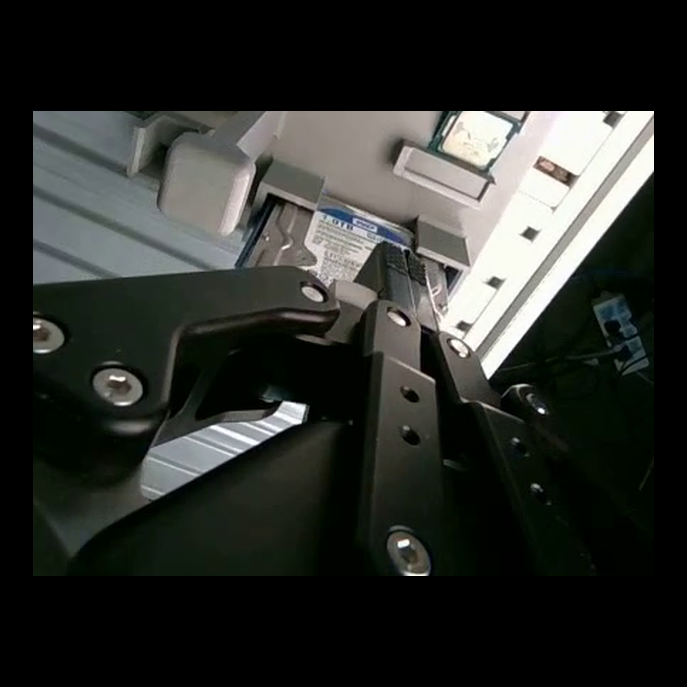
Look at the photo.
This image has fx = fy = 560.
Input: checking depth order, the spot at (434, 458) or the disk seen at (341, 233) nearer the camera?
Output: the spot at (434, 458)
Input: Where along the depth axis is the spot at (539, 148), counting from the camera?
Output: 12.3 inches
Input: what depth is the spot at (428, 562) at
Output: 2.6 inches
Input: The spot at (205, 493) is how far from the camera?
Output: 2.8 inches
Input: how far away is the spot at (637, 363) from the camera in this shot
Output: 52.8 inches
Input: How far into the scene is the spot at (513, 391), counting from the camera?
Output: 4.9 inches
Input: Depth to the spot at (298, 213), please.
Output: 11.8 inches
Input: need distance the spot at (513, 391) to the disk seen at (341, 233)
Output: 7.7 inches
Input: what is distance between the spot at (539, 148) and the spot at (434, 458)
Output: 11.0 inches
